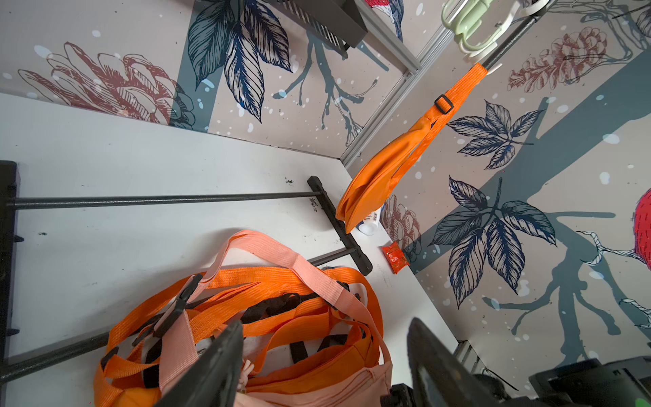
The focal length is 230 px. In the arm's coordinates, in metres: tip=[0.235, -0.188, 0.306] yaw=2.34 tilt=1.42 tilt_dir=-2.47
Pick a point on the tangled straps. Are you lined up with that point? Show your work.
Tangled straps: pixel (281, 254)
Going straight down, the gripper lands: below the image
Offset right in the image ≈ 0.074 m
Offset up in the image ≈ 0.251 m
Image right, in the arm's axes = (cos(yaw), sin(yaw)) = (cos(2.34), sin(2.34)) = (-0.696, 0.718)
Image up, in the arm's axes = (-sin(yaw), cos(yaw)) = (-0.718, -0.696)
Move = offset right × image right + offset up × image up = 0.074 × (-0.696, 0.718) + 0.251 × (-0.718, -0.696) = (-0.232, -0.122) m
Target = tip + move = (0.235, -0.188) + (-0.232, -0.122) = (0.003, -0.310) m
Distance to move = √((-0.232)² + (-0.122)²) = 0.262 m
Lined up (within 0.02 m)? 0.262 ≥ 0.02, so no
